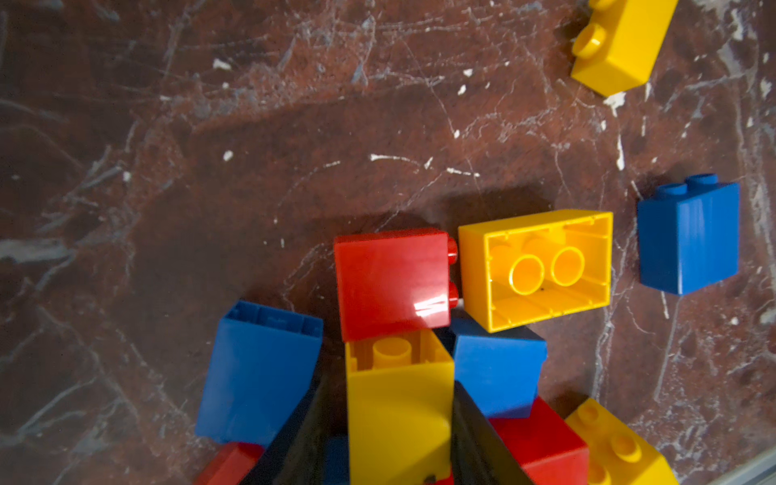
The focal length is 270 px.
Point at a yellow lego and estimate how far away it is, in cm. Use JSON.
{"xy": [534, 261], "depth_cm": 9.4}
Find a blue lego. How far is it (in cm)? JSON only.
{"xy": [688, 219], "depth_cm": 11.0}
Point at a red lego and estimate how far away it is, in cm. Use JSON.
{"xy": [397, 292], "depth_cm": 9.3}
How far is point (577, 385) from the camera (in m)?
0.134
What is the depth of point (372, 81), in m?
0.095
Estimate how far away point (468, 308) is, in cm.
10.7
